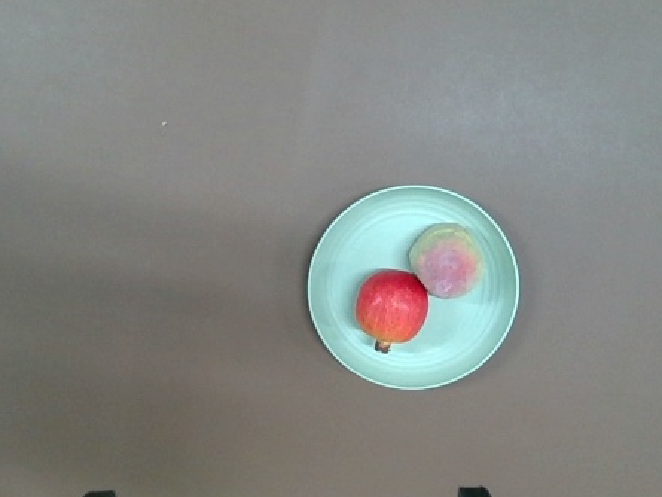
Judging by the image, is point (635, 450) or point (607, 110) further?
point (635, 450)

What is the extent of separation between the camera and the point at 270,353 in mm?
676

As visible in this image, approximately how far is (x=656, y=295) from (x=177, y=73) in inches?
22.59

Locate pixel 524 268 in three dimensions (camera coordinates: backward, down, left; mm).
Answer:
(-631, 22, -212)

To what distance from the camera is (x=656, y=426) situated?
639mm

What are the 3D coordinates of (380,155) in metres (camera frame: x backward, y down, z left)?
(-0.631, -0.100, -0.053)

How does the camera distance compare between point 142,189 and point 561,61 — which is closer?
point 561,61

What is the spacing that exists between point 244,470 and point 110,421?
18.1 cm

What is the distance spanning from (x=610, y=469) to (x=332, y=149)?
48.7 centimetres

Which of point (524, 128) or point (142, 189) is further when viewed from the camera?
point (142, 189)

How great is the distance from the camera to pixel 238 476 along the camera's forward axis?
2.306 ft

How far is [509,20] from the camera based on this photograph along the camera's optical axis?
598mm

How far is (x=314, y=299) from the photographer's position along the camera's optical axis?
2.105ft

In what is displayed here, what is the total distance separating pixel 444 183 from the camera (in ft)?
2.060

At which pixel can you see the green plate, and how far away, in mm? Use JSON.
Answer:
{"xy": [472, 340], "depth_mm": 636}

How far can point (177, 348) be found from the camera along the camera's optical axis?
27.06 inches

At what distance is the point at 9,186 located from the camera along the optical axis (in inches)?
26.80

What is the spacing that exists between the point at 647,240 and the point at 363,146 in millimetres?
318
